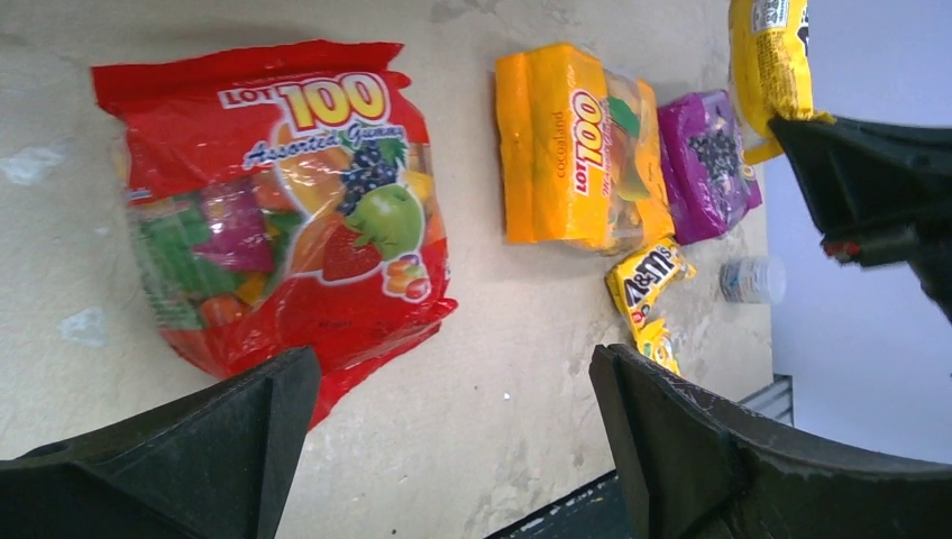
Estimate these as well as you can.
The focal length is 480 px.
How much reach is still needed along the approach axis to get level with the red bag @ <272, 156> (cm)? Roughly 7.1 cm
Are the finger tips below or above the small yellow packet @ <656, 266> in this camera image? Below
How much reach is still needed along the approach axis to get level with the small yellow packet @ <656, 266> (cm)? Roughly 22.5 cm
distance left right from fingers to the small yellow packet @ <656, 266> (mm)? Right 169 mm
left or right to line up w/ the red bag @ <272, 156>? Left
